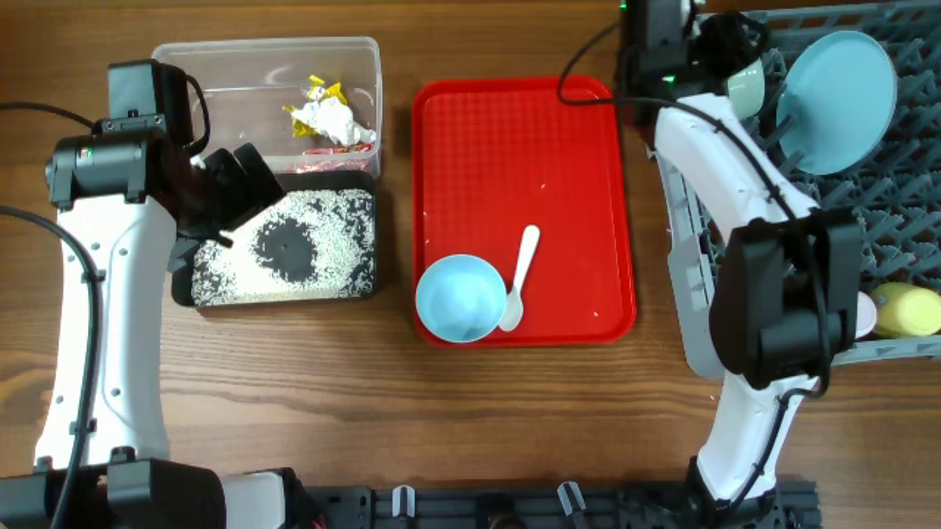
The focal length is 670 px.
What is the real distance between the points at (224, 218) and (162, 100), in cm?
13.6
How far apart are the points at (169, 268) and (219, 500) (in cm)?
27.9
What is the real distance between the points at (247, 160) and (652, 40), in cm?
42.3
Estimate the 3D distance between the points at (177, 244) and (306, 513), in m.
0.316
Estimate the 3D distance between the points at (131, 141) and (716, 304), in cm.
46.0
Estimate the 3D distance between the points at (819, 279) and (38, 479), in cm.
55.9
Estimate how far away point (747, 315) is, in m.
0.498
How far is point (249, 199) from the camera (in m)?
0.650
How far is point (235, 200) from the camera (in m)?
0.649
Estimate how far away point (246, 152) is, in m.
0.679
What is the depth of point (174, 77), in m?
0.559
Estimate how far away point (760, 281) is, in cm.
49.1
